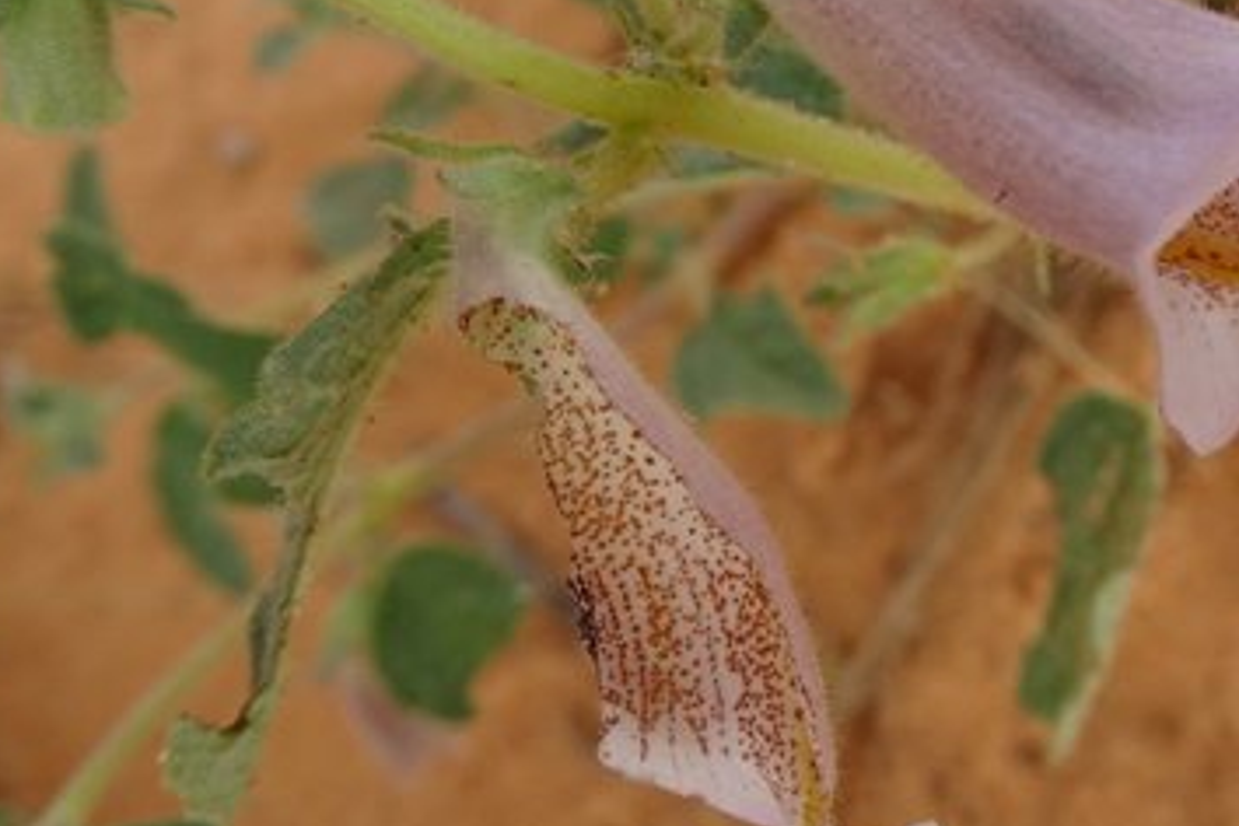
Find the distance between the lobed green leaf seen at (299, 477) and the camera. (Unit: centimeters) 13.8 cm
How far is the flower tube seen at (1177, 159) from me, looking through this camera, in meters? 0.130 m
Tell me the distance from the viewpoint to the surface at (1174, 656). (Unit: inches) 8.5 in
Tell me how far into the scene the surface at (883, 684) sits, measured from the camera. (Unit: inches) 8.9 in
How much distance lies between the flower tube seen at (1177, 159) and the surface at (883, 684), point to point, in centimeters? 10.4 cm
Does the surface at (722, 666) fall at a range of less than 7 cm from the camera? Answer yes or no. no
